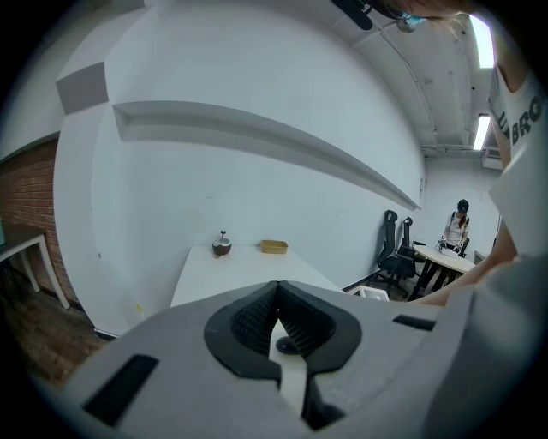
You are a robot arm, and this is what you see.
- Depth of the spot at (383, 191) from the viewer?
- 1.522 m
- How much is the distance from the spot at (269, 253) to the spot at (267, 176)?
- 0.498 m
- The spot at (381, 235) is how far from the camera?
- 1.705 m
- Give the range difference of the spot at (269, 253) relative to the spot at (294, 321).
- 0.712 m
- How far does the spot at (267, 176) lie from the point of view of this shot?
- 0.828 m
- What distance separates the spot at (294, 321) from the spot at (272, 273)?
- 0.543 m
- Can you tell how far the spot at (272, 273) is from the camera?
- 0.585 m
